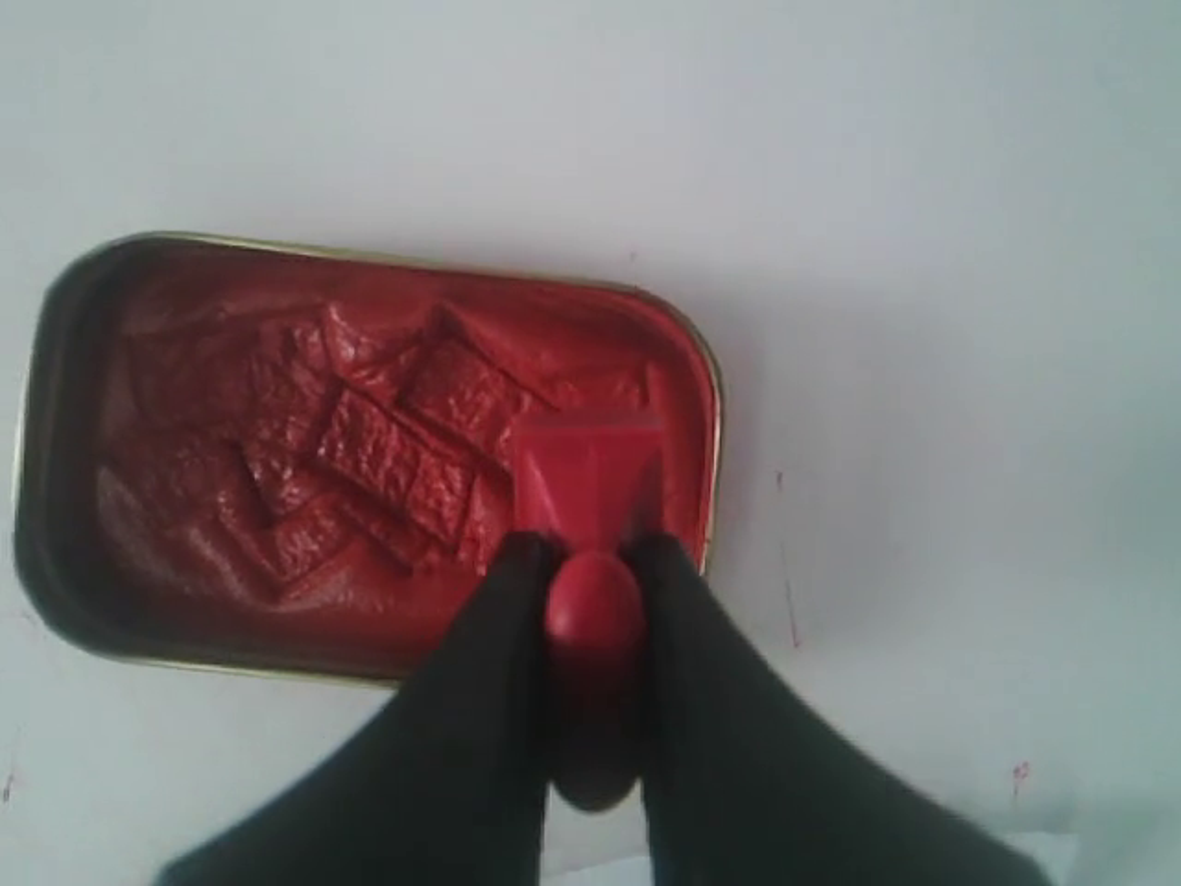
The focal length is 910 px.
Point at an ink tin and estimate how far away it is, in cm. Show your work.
Location: (279, 464)
Endpoints: (346, 674), (389, 264)
Size in pixels = sqrt((389 - 346)**2 + (674 - 264)**2) = 412 px
Actual size ~ 8.6 cm
Depth = focal length * actual size / size in pixels = 910 * 8.6 / 412 = 19.0 cm
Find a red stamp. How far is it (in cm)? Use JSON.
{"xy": [587, 484], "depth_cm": 11.0}
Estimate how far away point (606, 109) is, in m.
0.200
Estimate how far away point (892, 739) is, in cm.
19.6
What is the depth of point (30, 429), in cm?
18.7
